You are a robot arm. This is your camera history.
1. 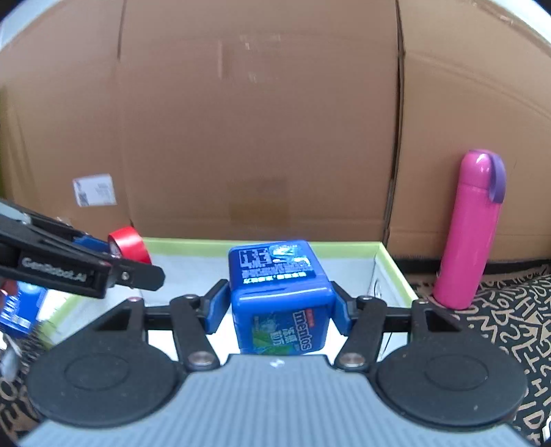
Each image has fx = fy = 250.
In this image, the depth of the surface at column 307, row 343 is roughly 11.0 centimeters.
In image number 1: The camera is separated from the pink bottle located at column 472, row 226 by 23.0 centimeters.
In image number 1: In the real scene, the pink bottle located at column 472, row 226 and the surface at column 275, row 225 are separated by 23.6 centimeters, point to point.
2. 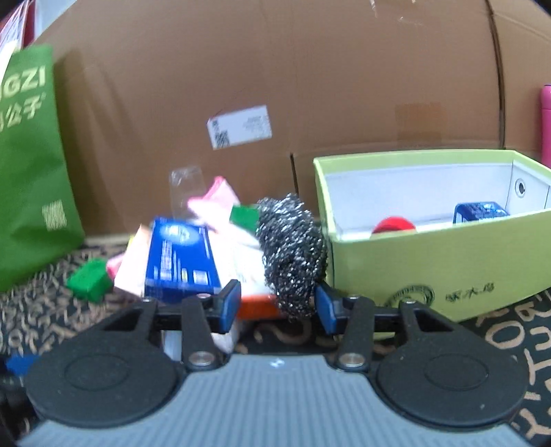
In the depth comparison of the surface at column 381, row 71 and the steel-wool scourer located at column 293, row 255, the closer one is the steel-wool scourer located at column 293, row 255.
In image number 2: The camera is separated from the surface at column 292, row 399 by 4.3 centimeters.
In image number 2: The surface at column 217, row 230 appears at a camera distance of 25.8 centimeters.
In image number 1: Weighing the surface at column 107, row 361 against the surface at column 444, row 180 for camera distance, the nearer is the surface at column 107, row 361.
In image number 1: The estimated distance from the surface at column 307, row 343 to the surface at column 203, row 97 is 24.9 centimeters.
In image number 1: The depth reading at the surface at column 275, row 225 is 30.3 centimeters.
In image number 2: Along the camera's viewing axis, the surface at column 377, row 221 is 29.0 centimeters out.
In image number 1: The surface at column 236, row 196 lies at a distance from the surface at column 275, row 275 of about 18.9 centimeters.
